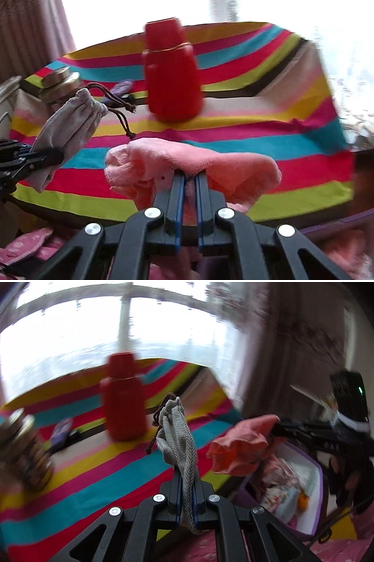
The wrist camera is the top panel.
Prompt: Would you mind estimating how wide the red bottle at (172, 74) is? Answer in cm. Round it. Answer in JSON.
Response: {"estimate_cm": 11}

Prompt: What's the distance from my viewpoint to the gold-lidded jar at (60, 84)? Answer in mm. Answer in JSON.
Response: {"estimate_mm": 405}

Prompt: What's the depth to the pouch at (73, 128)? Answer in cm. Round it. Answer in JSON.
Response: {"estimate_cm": 18}

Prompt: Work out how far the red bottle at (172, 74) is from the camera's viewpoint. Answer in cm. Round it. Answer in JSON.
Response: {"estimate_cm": 39}

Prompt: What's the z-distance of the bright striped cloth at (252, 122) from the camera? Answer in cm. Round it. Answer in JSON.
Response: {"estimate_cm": 40}

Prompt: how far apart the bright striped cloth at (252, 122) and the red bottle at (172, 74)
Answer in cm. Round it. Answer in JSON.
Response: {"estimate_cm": 19}

